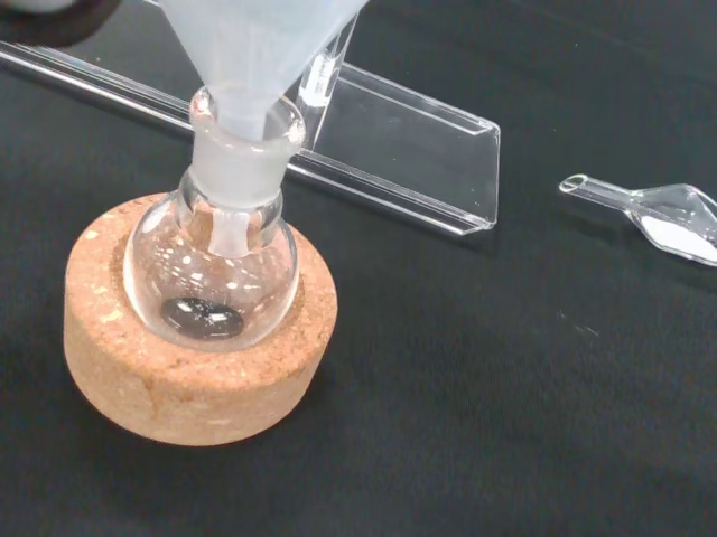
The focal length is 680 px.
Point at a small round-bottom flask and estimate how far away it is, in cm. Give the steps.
Pixel: (213, 271)
Edges: (148, 212), (291, 231)
Size in pixels = sqrt((291 - 148)^2 + (231 - 212)^2) = 144 px
Real size: about 4.0 cm
Distance from the camera = focal length * real size / size in pixels = 680 * 4.0 / 144 = 18.9 cm
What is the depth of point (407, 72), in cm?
40.6
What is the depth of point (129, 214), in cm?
20.8
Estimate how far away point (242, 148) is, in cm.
16.1
